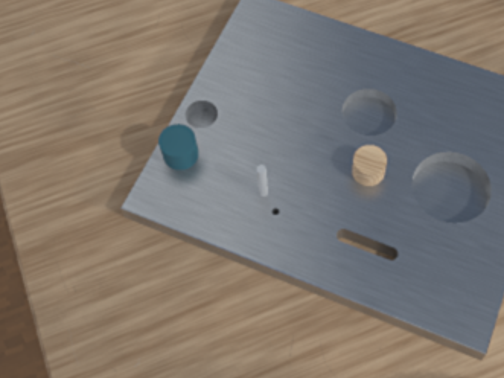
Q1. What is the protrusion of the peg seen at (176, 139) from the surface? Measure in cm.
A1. 1.6

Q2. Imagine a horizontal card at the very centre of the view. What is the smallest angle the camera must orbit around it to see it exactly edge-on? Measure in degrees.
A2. 64

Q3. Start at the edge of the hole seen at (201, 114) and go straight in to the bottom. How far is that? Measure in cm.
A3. 1.2

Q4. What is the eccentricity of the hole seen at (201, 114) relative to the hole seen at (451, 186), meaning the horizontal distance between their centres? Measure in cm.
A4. 14.5

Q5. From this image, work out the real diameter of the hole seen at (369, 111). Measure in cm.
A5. 3.1

